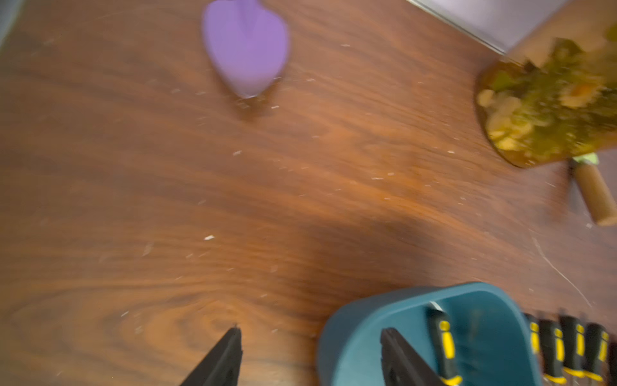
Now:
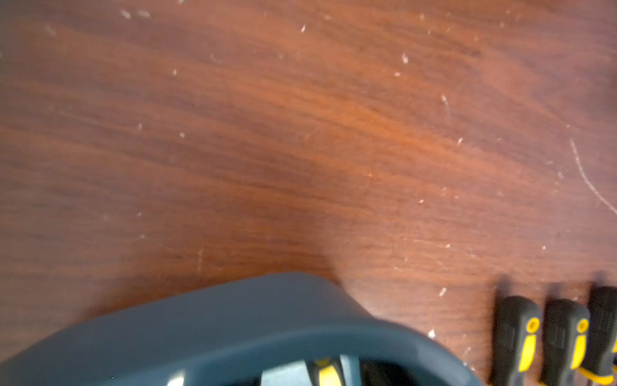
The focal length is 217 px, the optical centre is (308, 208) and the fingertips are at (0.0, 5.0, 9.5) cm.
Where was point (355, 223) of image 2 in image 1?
[448, 266]
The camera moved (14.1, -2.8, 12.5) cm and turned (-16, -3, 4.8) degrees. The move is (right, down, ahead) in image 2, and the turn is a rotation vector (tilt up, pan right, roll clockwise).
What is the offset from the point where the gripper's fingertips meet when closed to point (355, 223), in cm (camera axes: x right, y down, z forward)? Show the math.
Same point in image 1: (448, 266)
Lens distortion: small
With the camera's turn undone = (448, 266) rotated by (16, 3, -4.8) degrees = (462, 193)
Disparity in x = 462 - 355 = 107 px
Pixels from centre = 462 - 308 = 154 px
Depth = (focal length * move right - pixels from centre * move ahead) / disparity = (217 * 14.1 - 154 * 12.5) / 107 = (3059.7 - 1925) / 107 = 1134.7 / 107 = 10.6 cm
Right of the camera = (x - centre x) * depth / focal length = (355 - 308) * 10.6 / 217 = 2.3 cm
Down from the camera = (y - centre y) * depth / focal length = (223 - 208) * 10.6 / 217 = 0.7 cm
From the fingertips = (right, down, depth) - fingertips = (2.3, 0.7, 10.6) - (0.0, 5.0, 9.5) = (2.3, -4.3, 1.1) cm
Between the fingers? no
